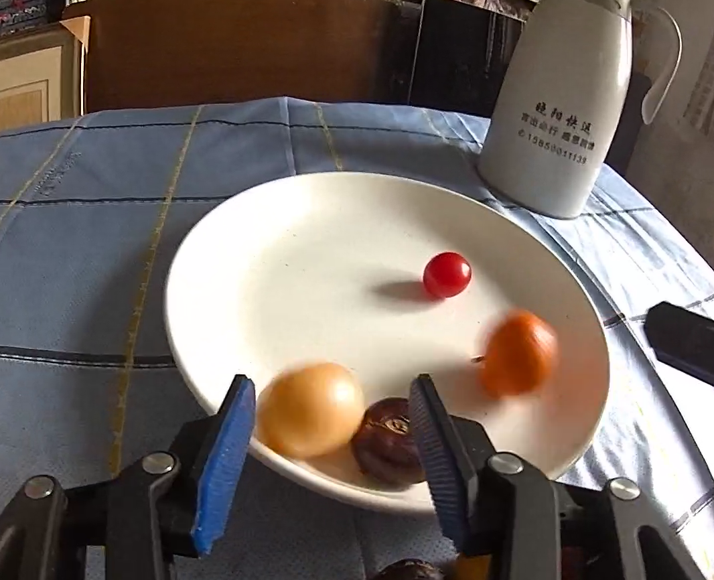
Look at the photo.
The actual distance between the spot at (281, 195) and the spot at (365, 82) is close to 913 mm.
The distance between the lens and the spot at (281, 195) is 278 mm.
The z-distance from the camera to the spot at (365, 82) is 1035 mm.
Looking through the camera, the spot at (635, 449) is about 202 mm away.
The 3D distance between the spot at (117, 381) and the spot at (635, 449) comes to 304 mm.
